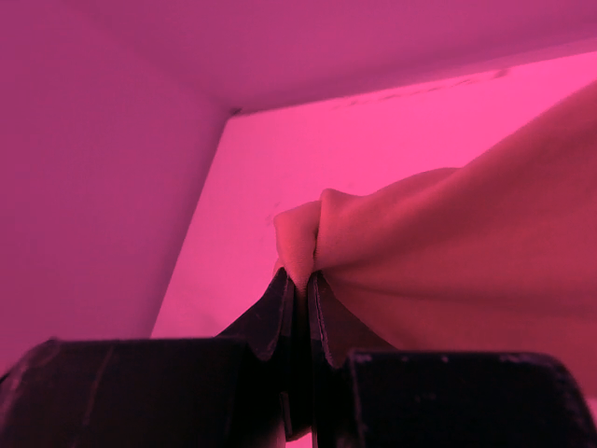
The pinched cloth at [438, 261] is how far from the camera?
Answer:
16.0 cm
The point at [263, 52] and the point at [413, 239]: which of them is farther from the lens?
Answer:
The point at [263, 52]
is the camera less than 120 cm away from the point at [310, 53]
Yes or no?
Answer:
Yes
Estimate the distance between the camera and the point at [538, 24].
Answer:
40.5 cm
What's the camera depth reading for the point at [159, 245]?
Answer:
86.9 cm
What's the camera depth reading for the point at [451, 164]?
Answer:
45.2 cm
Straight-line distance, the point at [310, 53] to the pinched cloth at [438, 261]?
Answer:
56.3 cm
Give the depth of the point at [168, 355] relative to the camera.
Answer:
3.3 cm
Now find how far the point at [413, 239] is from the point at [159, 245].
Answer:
81.7 cm
